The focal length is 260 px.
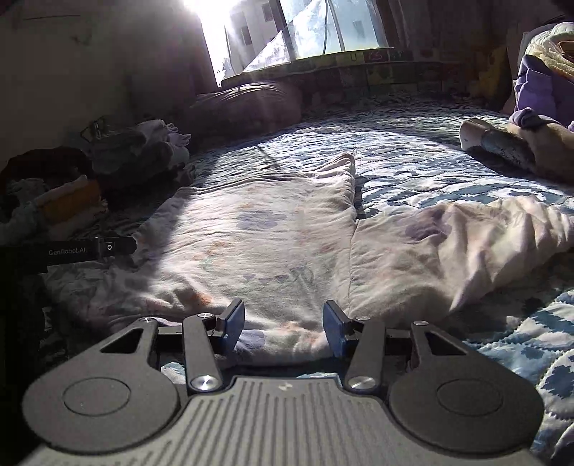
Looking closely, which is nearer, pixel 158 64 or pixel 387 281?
pixel 387 281

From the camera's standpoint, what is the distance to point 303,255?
216 millimetres

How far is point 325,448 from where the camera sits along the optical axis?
0.037 meters

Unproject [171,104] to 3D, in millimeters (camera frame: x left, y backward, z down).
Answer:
(906, -1834, -1124)

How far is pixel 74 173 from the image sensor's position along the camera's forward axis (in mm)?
1076

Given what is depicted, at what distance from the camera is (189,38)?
5.022 ft

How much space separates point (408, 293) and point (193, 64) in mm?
2194

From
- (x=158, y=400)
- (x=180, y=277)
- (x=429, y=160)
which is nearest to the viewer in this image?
(x=158, y=400)

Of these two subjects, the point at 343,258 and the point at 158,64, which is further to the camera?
the point at 158,64

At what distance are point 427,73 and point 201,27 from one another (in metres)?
1.651

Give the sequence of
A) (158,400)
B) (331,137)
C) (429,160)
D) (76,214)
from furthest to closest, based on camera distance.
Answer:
1. (331,137)
2. (76,214)
3. (429,160)
4. (158,400)

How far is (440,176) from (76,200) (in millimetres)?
759

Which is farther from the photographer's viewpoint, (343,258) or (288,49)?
(288,49)

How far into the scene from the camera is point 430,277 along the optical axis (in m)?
0.152

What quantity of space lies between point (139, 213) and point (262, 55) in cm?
160.0

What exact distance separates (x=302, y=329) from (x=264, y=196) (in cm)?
22.6

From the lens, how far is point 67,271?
0.292 m

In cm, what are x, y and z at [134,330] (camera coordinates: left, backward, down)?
(5.0, -7.6, 3.0)

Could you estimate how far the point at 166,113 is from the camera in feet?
6.146

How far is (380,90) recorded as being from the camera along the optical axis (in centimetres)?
145.7

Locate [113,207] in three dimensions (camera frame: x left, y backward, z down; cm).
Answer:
(44.9, -60.1, -9.3)

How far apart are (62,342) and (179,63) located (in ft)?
7.180

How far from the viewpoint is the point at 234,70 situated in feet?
5.287
